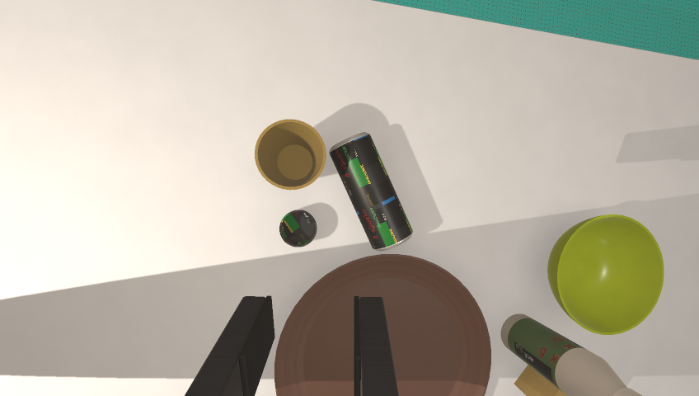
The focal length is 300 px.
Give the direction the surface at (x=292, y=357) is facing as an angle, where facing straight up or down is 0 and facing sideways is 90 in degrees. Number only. 25
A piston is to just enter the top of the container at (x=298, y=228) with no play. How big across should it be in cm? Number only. 4.0
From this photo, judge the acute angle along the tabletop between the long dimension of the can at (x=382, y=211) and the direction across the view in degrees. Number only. 65
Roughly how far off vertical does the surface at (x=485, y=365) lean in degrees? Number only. 59
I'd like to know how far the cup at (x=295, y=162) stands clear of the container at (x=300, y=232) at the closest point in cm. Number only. 2.9
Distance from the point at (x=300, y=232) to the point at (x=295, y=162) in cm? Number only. 8.7
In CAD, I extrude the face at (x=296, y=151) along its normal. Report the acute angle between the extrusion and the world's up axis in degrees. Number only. 0
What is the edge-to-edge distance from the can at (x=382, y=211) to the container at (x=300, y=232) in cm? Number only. 4.8
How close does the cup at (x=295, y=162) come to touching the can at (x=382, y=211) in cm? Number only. 1.3
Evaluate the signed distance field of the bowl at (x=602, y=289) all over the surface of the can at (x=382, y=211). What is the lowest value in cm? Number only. 18.0
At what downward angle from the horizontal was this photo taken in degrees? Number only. 83
